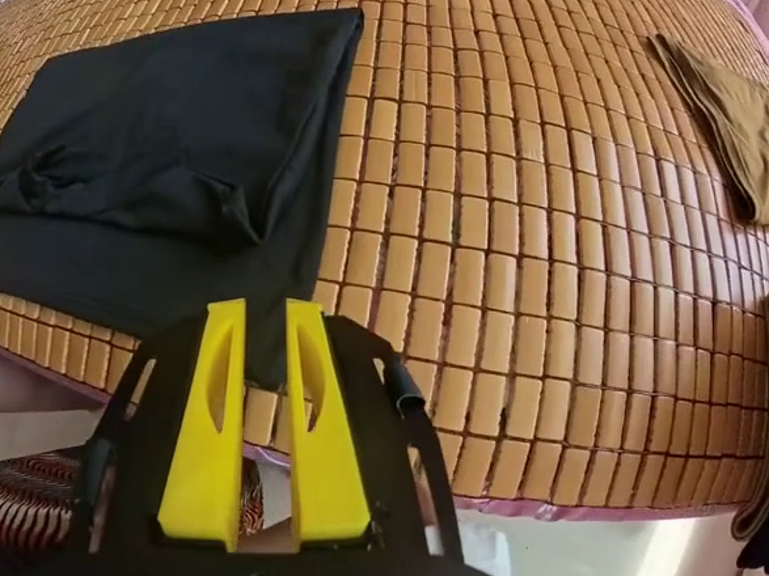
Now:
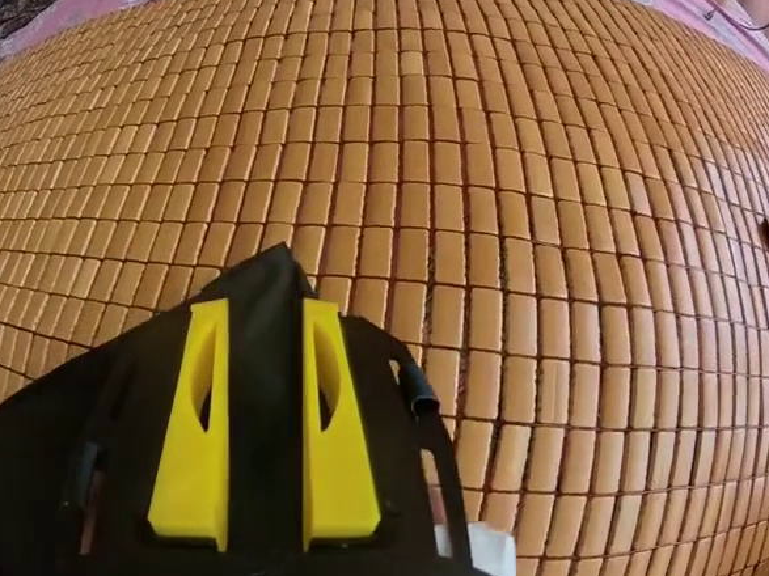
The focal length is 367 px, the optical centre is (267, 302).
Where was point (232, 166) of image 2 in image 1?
[211, 9]
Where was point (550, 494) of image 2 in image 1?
[420, 145]
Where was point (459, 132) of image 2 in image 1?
out of view
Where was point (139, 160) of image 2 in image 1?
[148, 16]
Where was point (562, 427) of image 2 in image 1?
[424, 107]
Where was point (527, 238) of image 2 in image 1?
[400, 22]
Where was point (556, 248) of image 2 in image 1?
[422, 25]
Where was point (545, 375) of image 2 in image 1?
[407, 79]
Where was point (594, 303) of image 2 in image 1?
[450, 50]
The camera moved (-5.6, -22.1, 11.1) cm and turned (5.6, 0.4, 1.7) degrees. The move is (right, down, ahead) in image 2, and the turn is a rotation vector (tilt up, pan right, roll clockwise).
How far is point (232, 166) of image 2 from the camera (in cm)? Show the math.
Same point in image 1: (211, 9)
Lens distortion: too large to triangulate
Depth by eye ≈ 31.4 cm
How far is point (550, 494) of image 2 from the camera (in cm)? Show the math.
Same point in image 1: (420, 145)
Lens distortion: too large to triangulate
Depth by eye ≈ 16.8 cm
